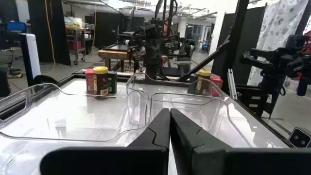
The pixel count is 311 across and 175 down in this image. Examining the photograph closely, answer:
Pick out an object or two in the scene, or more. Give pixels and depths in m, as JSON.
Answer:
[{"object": "like group", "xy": [99, 82], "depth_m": 0.524}]

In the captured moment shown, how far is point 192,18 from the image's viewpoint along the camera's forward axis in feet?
13.677

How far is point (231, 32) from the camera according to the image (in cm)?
67.5

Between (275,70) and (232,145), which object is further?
(275,70)

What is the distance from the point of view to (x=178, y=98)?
0.613m

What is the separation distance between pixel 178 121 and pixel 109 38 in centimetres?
520.3

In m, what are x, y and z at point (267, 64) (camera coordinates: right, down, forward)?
(0.502, -0.110, 0.702)

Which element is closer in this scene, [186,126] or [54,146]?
[186,126]

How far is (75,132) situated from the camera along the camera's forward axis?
1.207 ft

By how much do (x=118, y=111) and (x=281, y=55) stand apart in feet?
2.272

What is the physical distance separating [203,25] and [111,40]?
8.977 ft

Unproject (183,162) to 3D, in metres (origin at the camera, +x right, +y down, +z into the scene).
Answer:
(0.013, 0.034, 0.073)

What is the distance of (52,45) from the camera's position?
3.521m

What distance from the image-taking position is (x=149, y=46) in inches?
21.77

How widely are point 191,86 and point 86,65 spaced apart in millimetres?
3826

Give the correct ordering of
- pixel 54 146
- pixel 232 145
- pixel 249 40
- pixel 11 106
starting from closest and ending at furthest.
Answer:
pixel 54 146 < pixel 232 145 < pixel 11 106 < pixel 249 40

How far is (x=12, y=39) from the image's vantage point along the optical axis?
3.644 metres

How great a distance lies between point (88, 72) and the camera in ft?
1.866
